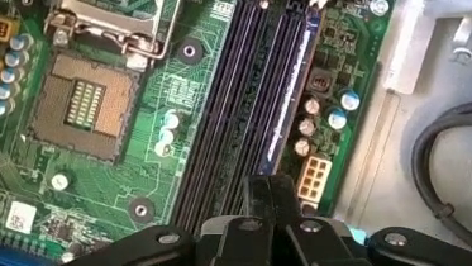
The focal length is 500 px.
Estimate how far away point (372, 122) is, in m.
0.23
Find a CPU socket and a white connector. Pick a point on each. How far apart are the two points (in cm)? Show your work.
CPU socket: at (56, 101), depth ≈ 21.9 cm
White connector: at (309, 180), depth ≈ 21.4 cm
Offset in the image plane ≈ 11.5 cm
Depth offset = 21.9 - 21.4 = 0.5 cm
Total distance = sqrt(offset in the image plane^2 + depth offset^2) = sqrt(11.5^2 + 0.5^2) = 11.5 cm
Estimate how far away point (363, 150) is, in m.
0.23
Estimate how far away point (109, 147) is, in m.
0.22
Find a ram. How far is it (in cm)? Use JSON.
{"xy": [300, 66], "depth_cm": 19.4}
